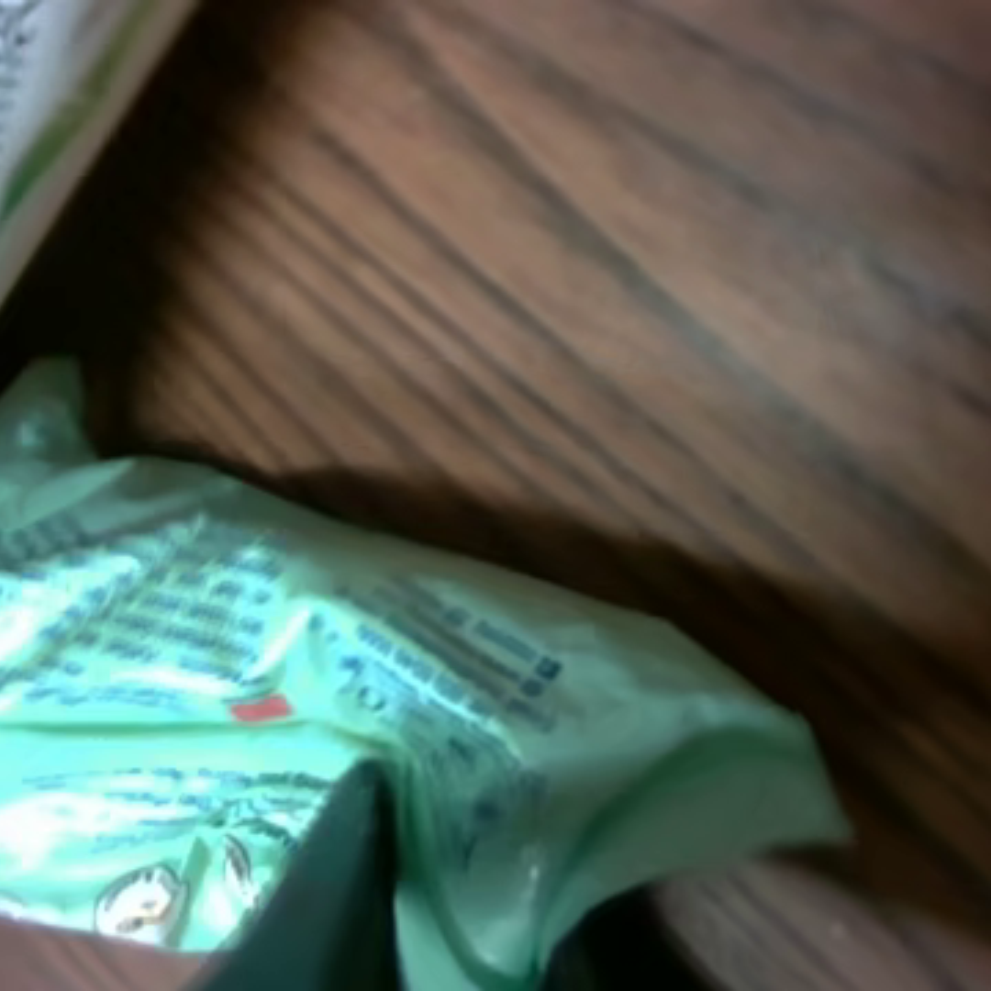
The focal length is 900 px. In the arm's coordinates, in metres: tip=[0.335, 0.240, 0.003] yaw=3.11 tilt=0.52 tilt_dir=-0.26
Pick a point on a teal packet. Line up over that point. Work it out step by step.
Teal packet: at (147, 648)
Going straight down, the gripper lands at: (512, 750)
Gap right in the image: about -0.033 m
Gap up in the image: about 0.017 m
Image right, in the arm's axes = (cos(yaw), sin(yaw)) = (cos(3.11), sin(3.11)) = (-1.000, 0.032)
Image up, in the arm's axes = (-sin(yaw), cos(yaw)) = (-0.032, -1.000)
Move = gap right * image right + gap up * image up = -0.033 * (-1.000, 0.032) + 0.017 * (-0.032, -1.000) = (0.032, -0.018) m
Target = tip + move = (0.335, 0.240) + (0.032, -0.018) = (0.367, 0.222) m
Length of the move = sqrt(0.032^2 + (-0.018)^2) = 0.037 m
Lined up already (within 0.02 m)? 0.037 >= 0.02, so no
